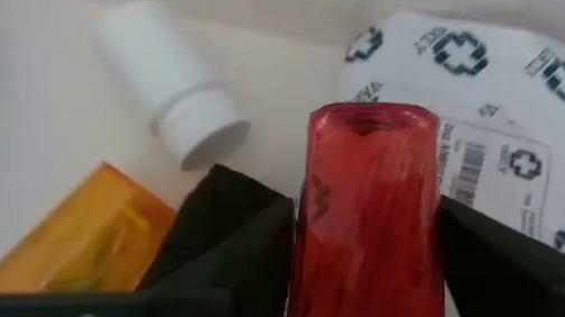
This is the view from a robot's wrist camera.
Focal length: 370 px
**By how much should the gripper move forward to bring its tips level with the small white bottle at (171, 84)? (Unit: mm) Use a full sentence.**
Projected onto the approach axis, the distance from the fingertips to the small white bottle at (171, 84) comes to 102 millimetres.

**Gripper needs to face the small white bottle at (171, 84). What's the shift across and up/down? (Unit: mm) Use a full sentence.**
To line the gripper up with the small white bottle at (171, 84), it should move 95 millimetres left and 18 millimetres up.

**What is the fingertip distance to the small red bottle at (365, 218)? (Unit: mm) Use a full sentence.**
Measured at the fingertips, my distance to the small red bottle at (365, 218) is 24 millimetres.

